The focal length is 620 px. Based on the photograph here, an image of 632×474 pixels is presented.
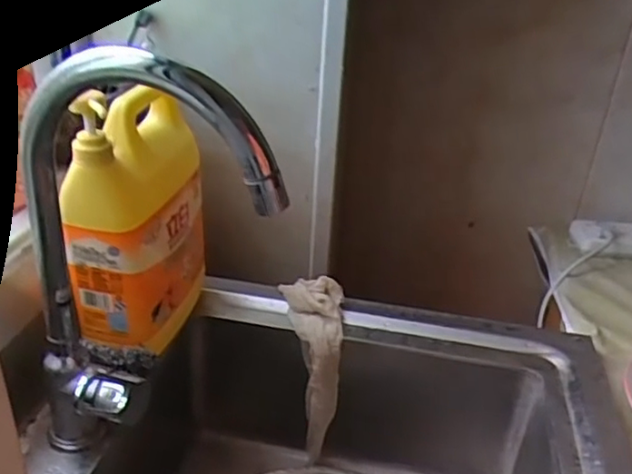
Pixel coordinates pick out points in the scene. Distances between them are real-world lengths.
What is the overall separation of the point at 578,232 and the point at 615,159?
14.0 cm

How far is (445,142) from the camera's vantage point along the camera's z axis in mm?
1188

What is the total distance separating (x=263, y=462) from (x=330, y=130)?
0.463 metres

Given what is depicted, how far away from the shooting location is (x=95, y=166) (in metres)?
0.556

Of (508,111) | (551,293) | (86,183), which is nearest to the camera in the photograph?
(86,183)

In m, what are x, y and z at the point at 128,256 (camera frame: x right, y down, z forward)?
(-0.178, 0.019, 0.592)

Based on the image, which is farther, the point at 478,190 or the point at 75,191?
the point at 478,190

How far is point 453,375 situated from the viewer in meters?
0.738

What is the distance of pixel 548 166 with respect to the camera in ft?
3.995

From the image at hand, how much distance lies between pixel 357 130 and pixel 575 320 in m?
0.591

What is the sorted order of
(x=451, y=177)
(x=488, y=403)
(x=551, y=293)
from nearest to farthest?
(x=488, y=403) < (x=551, y=293) < (x=451, y=177)

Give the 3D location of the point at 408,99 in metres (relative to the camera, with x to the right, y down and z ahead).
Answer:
(0.167, -0.250, 1.133)

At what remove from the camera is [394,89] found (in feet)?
3.710

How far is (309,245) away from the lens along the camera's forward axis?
3.273 feet

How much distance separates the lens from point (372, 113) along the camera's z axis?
120.7 centimetres

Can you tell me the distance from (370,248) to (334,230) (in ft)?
0.294

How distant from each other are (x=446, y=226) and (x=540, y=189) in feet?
0.718

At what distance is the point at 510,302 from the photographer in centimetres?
129.5

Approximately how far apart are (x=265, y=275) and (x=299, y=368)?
0.309m

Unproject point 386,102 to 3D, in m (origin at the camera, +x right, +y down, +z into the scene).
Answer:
(0.132, -0.252, 1.168)

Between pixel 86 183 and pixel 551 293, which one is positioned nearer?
pixel 86 183

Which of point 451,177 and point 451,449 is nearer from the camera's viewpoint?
point 451,449

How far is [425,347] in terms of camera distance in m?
0.737
